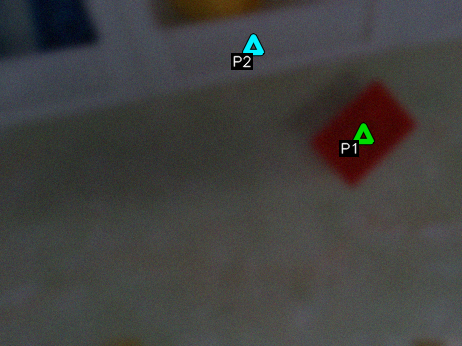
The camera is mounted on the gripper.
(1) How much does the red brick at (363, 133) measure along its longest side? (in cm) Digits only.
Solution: 4.8
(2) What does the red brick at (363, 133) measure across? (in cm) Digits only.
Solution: 3.1
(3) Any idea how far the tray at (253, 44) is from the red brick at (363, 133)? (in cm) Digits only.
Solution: 7.0
